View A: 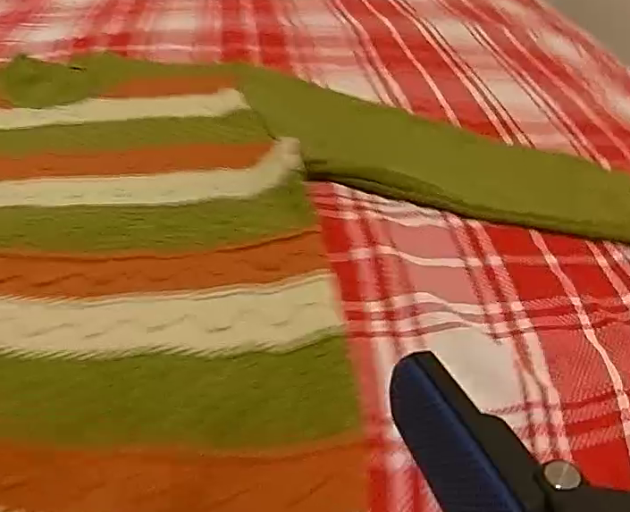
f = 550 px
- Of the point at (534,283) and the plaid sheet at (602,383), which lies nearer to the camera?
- From the camera's viewpoint, the closer of the point at (534,283) and the plaid sheet at (602,383) is the plaid sheet at (602,383).
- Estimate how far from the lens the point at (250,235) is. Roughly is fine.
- Seen from the camera, the point at (250,235) lies at a depth of 0.29 m.
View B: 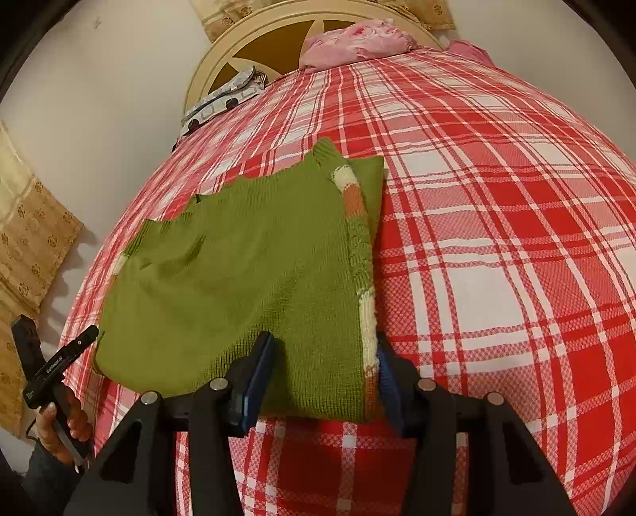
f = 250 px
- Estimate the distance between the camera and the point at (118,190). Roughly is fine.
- The point at (118,190) is at a depth of 1.31 m.
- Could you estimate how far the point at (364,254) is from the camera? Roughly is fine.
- Seen from the camera, the point at (364,254) lies at a depth of 0.14 m.
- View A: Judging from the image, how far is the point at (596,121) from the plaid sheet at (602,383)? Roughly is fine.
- The vector from the point at (596,121) to the plaid sheet at (602,383) has a length of 0.32 m.
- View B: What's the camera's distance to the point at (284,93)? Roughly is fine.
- The depth of the point at (284,93) is 0.68 m.
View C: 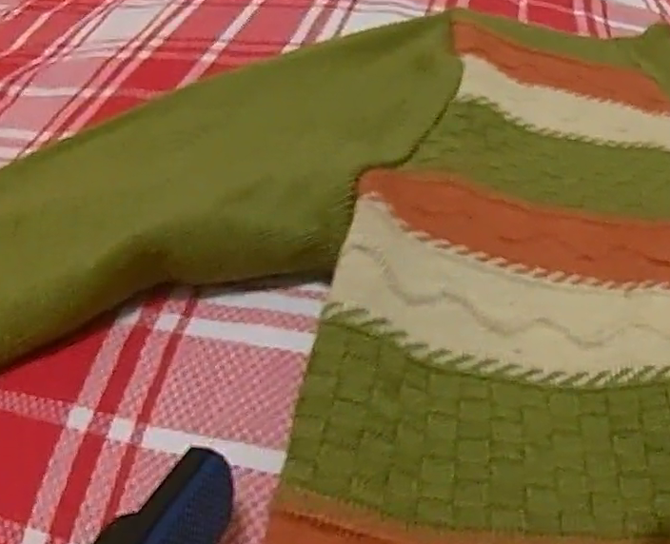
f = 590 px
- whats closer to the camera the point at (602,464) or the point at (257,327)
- Comparing the point at (602,464) and the point at (257,327), the smaller distance from the camera belongs to the point at (602,464).
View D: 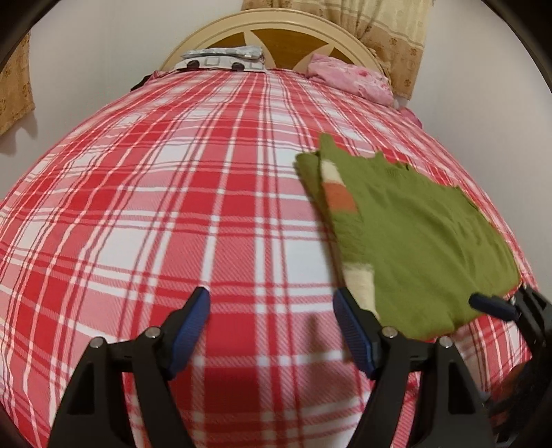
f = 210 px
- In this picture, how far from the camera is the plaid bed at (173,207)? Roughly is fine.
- Measured from the camera, the plaid bed at (173,207) is 0.19 m away.
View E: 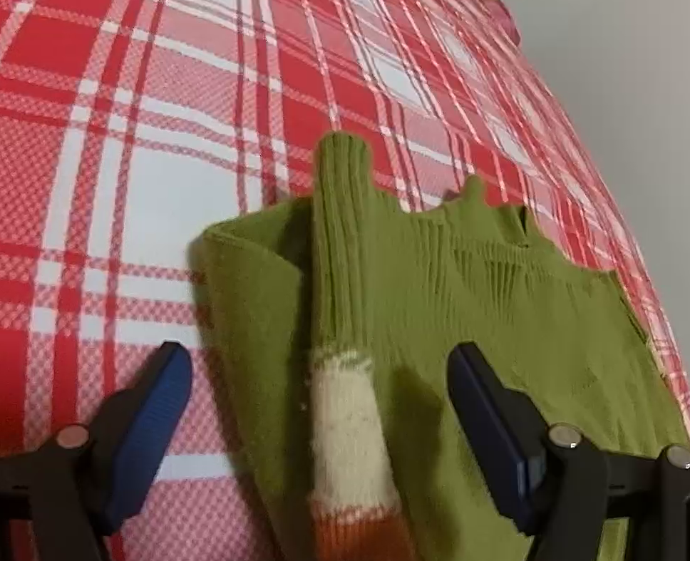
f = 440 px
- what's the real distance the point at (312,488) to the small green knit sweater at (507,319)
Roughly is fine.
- The segment joining the point at (312,488) and the small green knit sweater at (507,319) has a length of 0.14 m.
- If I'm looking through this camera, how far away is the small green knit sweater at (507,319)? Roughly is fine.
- The depth of the small green knit sweater at (507,319) is 0.21 m.
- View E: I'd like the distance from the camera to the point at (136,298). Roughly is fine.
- The image puts the point at (136,298) at a depth of 0.11 m.
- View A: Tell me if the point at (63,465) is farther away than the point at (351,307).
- No.
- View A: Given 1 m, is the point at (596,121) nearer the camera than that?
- Yes.
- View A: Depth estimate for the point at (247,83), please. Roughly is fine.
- The distance from the camera to the point at (247,83) comes out to 0.44 m.
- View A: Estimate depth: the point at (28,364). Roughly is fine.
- The point at (28,364) sits 0.21 m from the camera.
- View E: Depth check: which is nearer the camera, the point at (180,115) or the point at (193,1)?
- For the point at (180,115) versus the point at (193,1), closer to the camera is the point at (180,115).
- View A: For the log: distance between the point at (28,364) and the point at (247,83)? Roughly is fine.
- From the point at (28,364) to the point at (247,83) it is 0.31 m.
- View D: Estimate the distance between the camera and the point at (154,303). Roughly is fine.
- The image puts the point at (154,303) at a depth of 0.13 m.
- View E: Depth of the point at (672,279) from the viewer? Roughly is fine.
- The camera depth at the point at (672,279) is 1.16 m.
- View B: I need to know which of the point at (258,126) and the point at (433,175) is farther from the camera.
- From the camera's viewpoint, the farther of the point at (258,126) and the point at (433,175) is the point at (258,126).
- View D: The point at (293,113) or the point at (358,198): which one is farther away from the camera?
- Of the point at (293,113) and the point at (358,198), the camera is farther from the point at (293,113).
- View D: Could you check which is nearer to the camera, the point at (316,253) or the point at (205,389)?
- Of the point at (316,253) and the point at (205,389), nearest the camera position is the point at (205,389).
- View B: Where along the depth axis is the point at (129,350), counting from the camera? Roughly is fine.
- From where the picture was taken, the point at (129,350) is about 0.18 m away.
